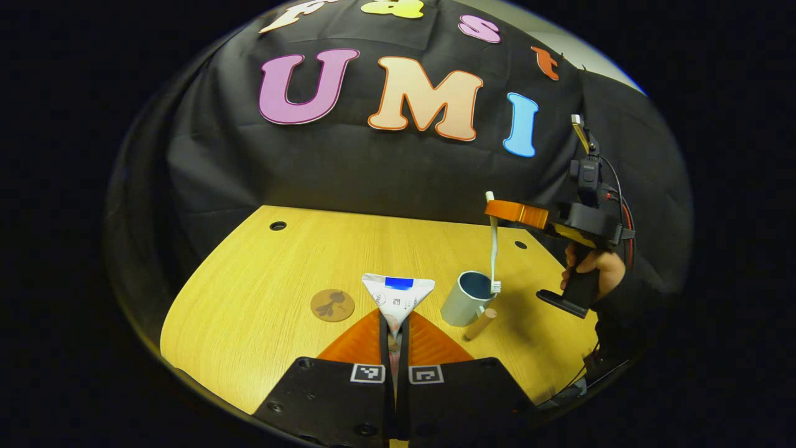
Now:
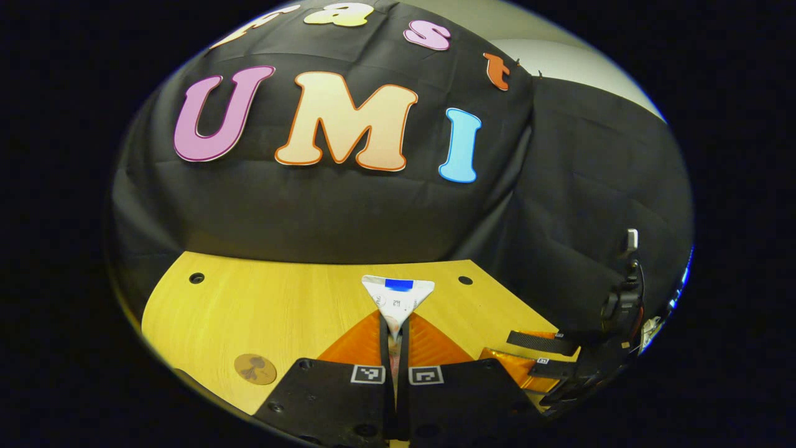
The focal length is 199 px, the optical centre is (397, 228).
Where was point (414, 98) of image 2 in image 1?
[480, 83]
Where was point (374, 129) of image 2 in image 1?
[449, 106]
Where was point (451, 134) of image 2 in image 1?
[513, 114]
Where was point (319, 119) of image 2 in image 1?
[404, 95]
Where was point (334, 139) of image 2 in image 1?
[417, 111]
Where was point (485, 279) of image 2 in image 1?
[536, 246]
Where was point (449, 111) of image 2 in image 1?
[510, 95]
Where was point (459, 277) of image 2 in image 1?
[515, 242]
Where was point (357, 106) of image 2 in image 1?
[434, 86]
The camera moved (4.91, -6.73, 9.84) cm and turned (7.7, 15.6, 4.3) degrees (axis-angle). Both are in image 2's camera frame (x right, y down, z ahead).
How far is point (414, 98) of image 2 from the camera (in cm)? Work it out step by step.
In image 1: (480, 83)
Lens distortion: too large to triangulate
Estimated depth ≈ 45.7 cm
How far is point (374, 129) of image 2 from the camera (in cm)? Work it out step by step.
In image 1: (449, 106)
Lens distortion: too large to triangulate
Estimated depth ≈ 46.2 cm
